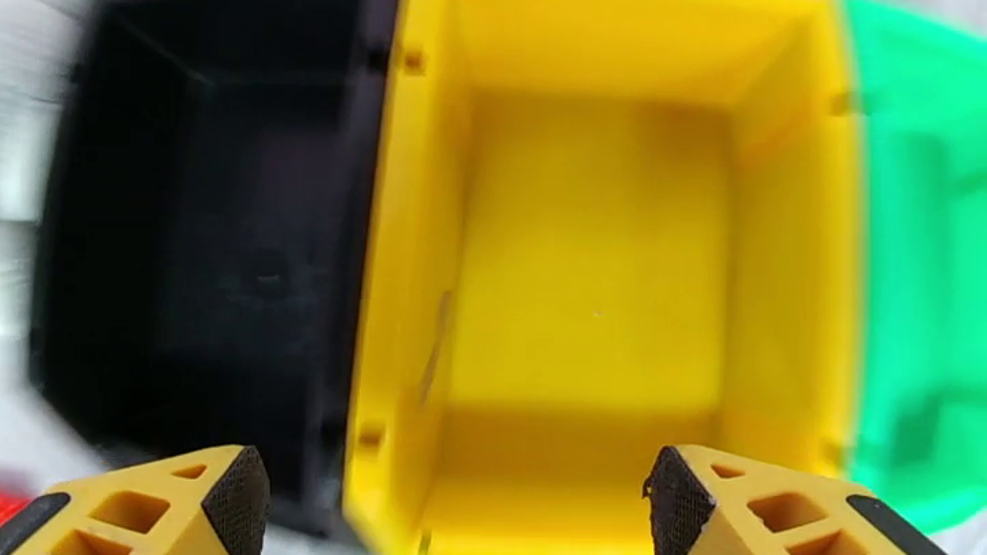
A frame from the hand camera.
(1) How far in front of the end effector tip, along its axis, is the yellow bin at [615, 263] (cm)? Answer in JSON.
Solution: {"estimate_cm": 10.6}
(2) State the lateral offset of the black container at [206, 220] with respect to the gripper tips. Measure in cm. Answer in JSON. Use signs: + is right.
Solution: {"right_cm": -10.1}
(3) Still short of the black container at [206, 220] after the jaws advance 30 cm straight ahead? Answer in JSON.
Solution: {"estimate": false}
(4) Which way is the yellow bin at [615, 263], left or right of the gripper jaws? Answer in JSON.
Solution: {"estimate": "right"}
